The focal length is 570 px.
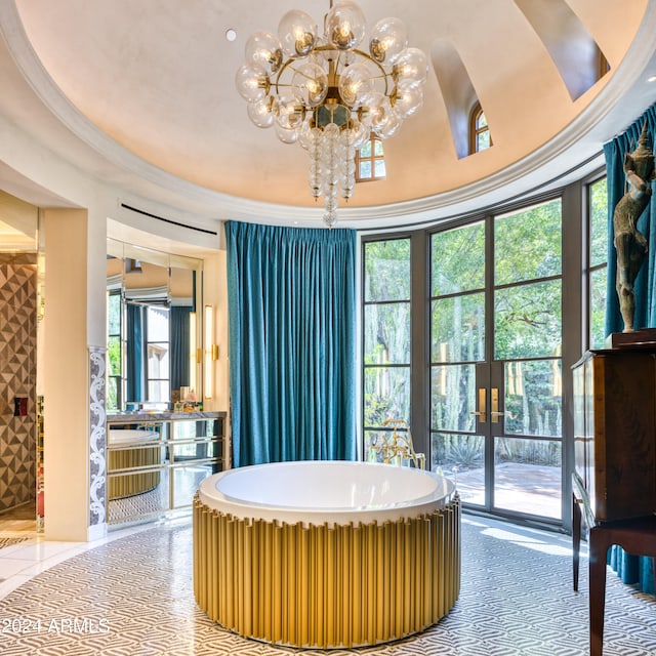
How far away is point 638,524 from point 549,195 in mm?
3037

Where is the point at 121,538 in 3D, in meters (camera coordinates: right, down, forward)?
(-1.53, 1.56, 4.21)

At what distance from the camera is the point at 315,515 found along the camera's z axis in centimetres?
248

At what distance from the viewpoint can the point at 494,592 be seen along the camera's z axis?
3.15m

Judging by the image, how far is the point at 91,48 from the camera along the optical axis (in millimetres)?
3781

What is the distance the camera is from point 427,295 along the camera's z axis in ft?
17.9

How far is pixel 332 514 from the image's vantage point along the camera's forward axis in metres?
2.48

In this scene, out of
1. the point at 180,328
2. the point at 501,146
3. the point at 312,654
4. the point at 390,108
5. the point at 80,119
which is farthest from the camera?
the point at 180,328

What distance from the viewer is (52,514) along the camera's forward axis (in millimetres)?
4117

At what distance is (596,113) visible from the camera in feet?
10.8

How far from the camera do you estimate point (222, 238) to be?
17.9ft

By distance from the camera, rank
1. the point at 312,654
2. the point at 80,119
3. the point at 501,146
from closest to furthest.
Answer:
the point at 312,654 → the point at 80,119 → the point at 501,146

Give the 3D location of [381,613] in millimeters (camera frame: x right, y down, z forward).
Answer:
(236, 1249, 2486)

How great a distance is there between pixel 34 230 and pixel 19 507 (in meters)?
2.65

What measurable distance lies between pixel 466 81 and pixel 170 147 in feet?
8.33

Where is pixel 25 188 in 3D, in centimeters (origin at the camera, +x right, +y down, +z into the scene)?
(-198, -91, 371)

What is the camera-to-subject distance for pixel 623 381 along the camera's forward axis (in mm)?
2182

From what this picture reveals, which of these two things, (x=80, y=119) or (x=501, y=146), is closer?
(x=80, y=119)

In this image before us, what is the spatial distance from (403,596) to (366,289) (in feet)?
12.0

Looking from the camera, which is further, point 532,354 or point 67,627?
point 532,354

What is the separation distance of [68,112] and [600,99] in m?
3.04

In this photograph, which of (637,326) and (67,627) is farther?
(637,326)

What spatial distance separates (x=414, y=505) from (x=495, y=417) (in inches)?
94.1
